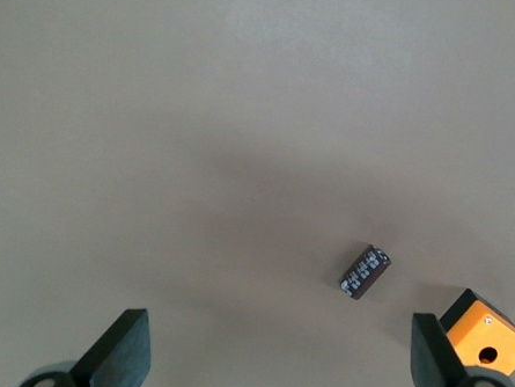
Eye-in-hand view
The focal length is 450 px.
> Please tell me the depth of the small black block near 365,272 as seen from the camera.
It's 516 mm away.
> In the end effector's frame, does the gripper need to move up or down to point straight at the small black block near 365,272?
Move the gripper down.
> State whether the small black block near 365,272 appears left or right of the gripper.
Right, I think.
